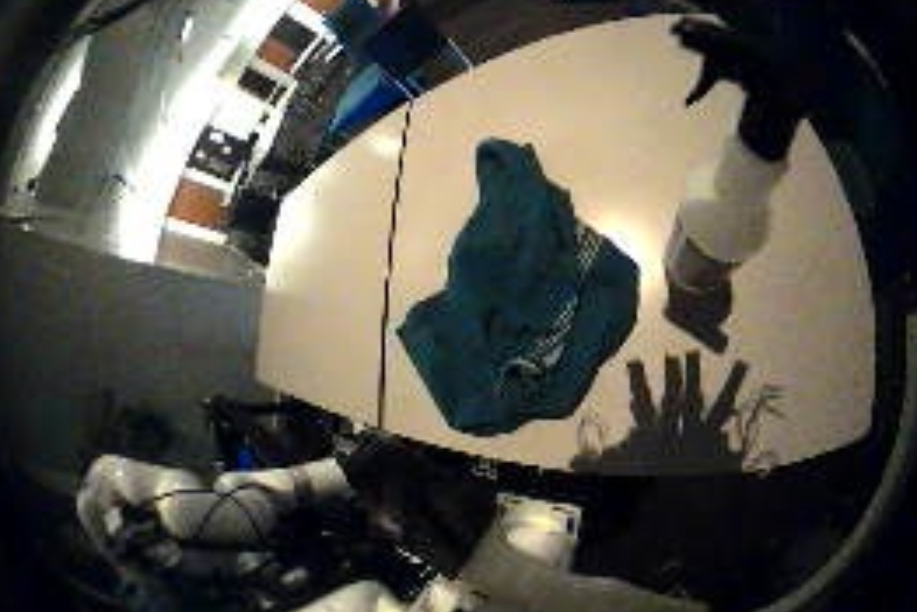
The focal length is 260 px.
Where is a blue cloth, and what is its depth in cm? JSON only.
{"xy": [509, 344], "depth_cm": 33.3}
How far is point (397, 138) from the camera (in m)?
0.623
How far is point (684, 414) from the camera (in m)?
0.228
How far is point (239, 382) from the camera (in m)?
1.659
